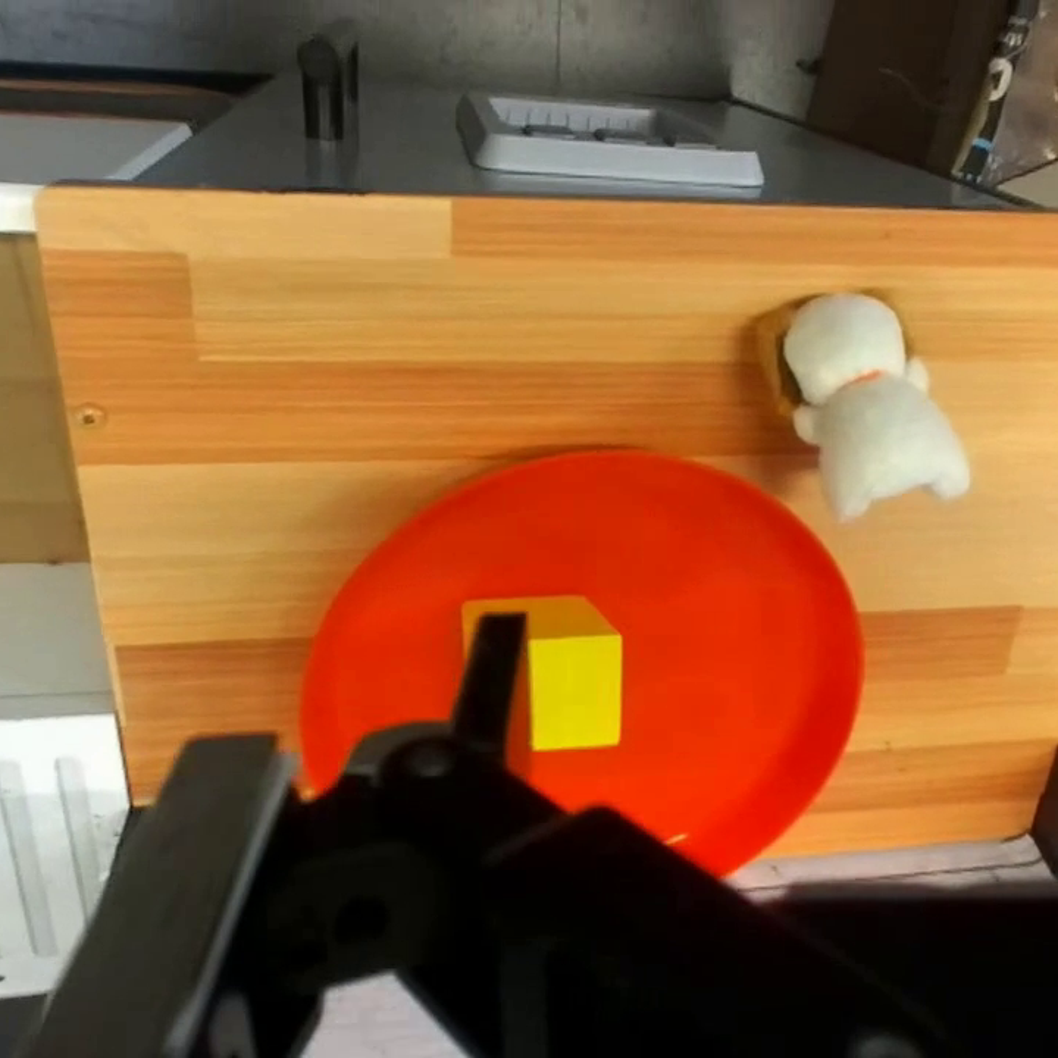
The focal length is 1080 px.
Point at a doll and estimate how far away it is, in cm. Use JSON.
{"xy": [879, 425], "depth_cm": 32.1}
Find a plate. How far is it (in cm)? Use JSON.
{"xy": [719, 587], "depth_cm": 36.6}
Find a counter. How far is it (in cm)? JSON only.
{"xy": [587, 316], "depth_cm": 32.6}
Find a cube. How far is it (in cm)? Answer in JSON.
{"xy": [576, 692], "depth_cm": 33.9}
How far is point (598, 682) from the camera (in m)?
0.338
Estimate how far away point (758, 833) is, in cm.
40.1
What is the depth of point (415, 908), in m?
0.103
